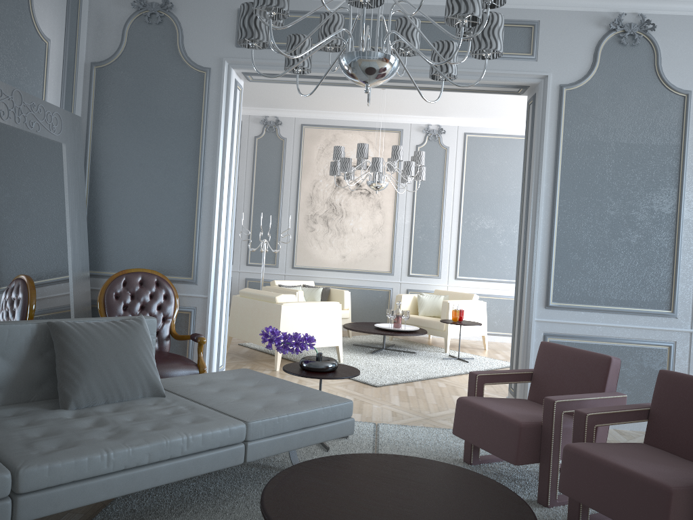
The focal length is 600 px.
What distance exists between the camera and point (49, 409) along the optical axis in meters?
2.24

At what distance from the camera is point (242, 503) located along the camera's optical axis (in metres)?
2.37

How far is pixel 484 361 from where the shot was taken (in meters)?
5.97

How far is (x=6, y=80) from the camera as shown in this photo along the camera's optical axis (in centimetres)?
323

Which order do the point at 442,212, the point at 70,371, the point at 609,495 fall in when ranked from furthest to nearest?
1. the point at 442,212
2. the point at 70,371
3. the point at 609,495

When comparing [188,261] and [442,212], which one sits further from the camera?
[442,212]

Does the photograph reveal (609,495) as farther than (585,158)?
No

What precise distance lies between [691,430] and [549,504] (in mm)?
639

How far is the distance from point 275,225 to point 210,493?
5.38m

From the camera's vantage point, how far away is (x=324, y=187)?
7.61m

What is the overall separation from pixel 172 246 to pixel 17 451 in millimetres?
2305

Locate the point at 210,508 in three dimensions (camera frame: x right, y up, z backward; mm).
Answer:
(-522, -993, -2298)

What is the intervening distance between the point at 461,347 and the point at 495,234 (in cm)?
153

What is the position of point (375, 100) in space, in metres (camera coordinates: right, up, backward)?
(0.33, 1.70, -6.84)

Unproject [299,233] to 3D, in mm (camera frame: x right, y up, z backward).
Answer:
(-598, 198, -7626)

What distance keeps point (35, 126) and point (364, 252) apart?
467 centimetres

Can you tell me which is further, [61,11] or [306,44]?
[61,11]

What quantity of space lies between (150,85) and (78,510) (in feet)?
9.03

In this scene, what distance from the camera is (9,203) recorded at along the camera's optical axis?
10.4ft

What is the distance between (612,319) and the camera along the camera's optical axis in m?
3.84

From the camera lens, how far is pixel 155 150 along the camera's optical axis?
4017mm

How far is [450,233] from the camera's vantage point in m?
7.52

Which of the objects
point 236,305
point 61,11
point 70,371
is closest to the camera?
point 70,371
